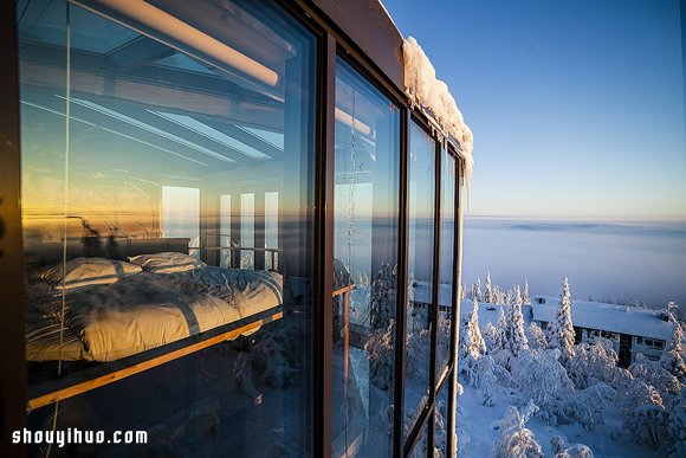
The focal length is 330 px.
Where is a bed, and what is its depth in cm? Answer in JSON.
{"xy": [137, 304], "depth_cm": 192.3}
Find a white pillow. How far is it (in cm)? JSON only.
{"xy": [88, 272], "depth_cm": 208.6}
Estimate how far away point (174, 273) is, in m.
2.382
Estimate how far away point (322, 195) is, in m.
1.581
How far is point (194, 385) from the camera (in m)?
1.938
